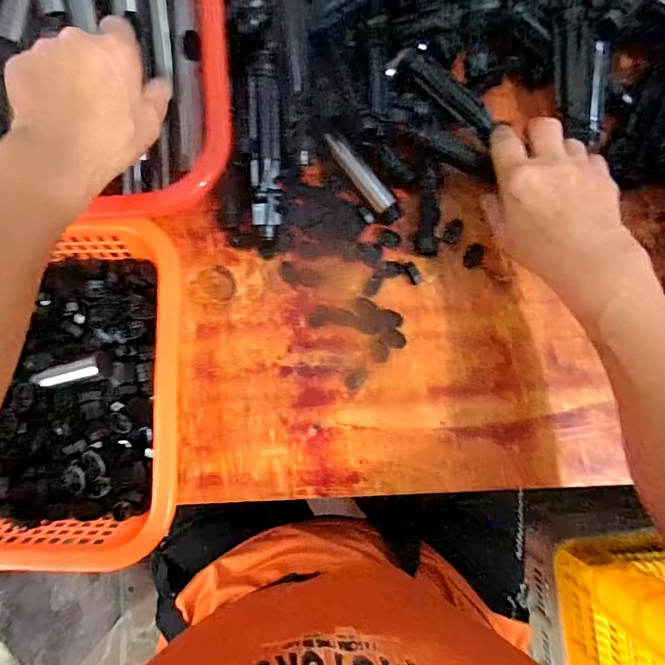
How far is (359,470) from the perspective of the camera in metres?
0.40

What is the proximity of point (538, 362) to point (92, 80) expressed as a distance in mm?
394

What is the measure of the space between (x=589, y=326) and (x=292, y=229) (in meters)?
0.25

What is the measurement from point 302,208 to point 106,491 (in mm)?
292

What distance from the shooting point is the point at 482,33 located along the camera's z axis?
412 millimetres

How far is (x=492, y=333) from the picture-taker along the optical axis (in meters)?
0.42

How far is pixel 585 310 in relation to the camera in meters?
0.32

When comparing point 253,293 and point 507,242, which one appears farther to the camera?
point 253,293

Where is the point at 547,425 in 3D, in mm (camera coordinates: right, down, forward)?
(186, 83, 413)

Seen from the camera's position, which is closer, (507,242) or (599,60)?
(507,242)

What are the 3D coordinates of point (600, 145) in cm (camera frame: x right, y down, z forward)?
(23.8, -16.6, 43.9)

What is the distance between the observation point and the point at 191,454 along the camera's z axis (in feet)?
1.31

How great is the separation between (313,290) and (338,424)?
0.12 meters

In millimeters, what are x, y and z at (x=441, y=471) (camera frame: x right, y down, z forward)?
(94, 123, 407)

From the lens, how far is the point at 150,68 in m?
0.38

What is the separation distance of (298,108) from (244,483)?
1.062 feet

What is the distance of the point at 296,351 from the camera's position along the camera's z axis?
16.41 inches

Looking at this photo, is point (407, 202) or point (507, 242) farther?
point (407, 202)

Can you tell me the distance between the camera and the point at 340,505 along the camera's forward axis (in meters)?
0.59

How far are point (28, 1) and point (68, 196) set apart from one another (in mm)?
242

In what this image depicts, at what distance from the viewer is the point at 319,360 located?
416mm
